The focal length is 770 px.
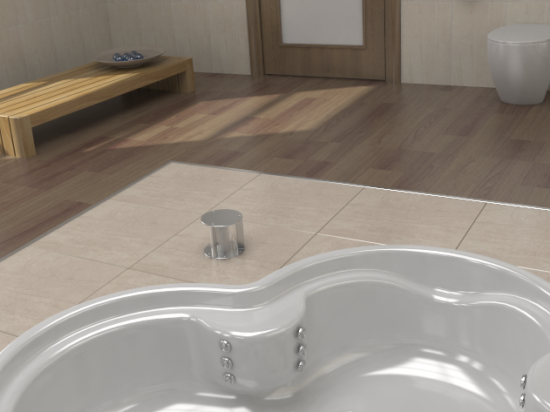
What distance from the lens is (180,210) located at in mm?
3185

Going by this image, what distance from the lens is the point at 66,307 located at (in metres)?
2.49

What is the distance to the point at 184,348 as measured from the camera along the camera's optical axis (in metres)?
2.55

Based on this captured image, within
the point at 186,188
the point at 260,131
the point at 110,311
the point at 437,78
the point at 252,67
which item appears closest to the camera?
the point at 110,311

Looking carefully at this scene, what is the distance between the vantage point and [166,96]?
16.3 feet

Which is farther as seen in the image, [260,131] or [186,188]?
[260,131]

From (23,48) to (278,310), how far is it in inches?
131

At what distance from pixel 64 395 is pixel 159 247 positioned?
0.68m

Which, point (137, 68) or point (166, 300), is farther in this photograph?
point (137, 68)

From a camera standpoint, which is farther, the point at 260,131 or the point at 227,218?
the point at 260,131

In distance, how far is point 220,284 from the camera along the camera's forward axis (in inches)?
100

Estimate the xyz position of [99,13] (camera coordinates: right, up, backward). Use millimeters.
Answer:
(-1306, 1437, -5632)

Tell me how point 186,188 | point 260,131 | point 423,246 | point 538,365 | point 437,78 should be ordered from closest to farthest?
point 538,365, point 423,246, point 186,188, point 260,131, point 437,78

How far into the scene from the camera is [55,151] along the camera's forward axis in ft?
13.2

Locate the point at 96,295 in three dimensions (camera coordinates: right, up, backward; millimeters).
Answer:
(-594, -299, -2552)

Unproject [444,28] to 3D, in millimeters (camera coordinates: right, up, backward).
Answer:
(999, 1055, -4621)

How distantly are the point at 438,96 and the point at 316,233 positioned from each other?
76.6 inches

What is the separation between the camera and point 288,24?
5101mm

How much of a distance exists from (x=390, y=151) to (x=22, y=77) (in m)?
2.67

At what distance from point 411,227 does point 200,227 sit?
0.80 m

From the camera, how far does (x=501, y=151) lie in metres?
3.60

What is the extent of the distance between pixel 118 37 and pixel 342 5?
1.83 m

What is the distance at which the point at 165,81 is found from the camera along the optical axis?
5.07 meters
